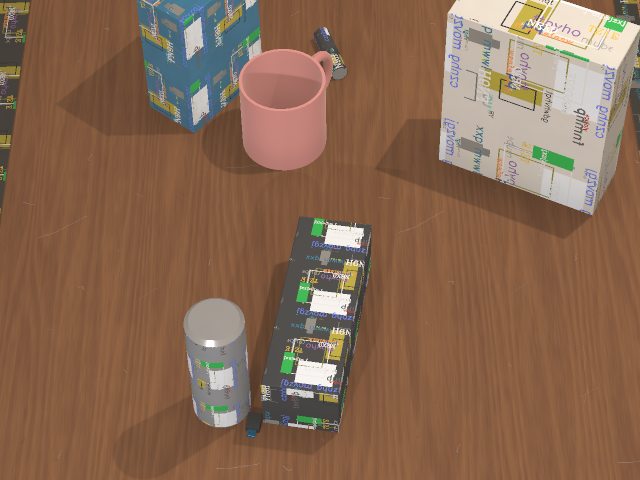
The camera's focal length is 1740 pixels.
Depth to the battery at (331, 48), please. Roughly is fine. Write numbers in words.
one hundred eighty-seven centimetres

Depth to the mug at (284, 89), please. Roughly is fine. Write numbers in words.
one hundred eighty-two centimetres

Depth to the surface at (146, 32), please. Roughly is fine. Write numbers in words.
one hundred seventy-five centimetres

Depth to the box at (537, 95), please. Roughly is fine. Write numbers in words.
one hundred sixty-six centimetres

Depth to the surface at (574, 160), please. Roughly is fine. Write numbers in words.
one hundred seventy centimetres

